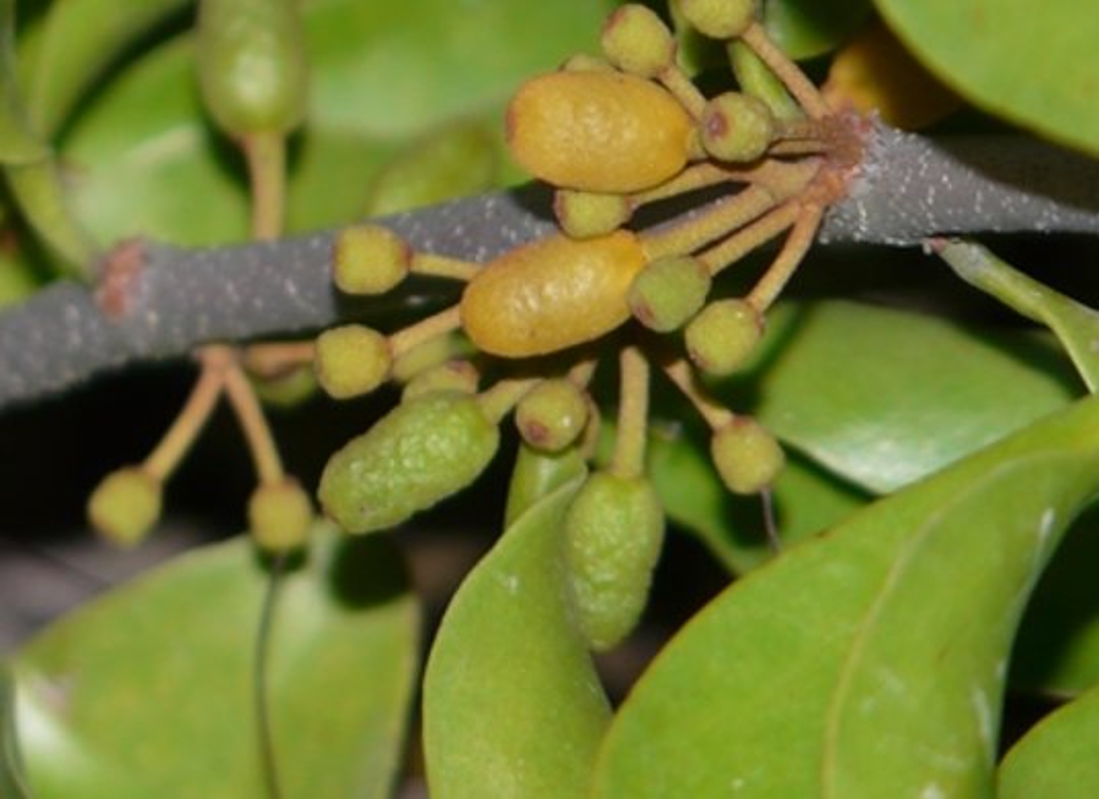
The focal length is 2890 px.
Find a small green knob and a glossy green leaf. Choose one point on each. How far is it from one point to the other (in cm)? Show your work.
Small green knob: pixel (126, 507), depth ≈ 17.7 cm
Glossy green leaf: pixel (897, 388), depth ≈ 16.6 cm
Offset across the image ≈ 4.7 cm
Depth offset = 17.7 - 16.6 = 1.1 cm
Total distance = √(offset across the image² + depth offset²) = √(4.7² + 1.1²) = 4.8 cm
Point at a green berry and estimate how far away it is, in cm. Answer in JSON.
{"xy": [409, 461], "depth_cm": 14.5}
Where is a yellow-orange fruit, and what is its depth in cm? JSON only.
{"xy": [552, 293], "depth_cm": 14.0}
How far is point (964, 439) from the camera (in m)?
0.164
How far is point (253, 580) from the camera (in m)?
0.198
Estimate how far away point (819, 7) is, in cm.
15.3
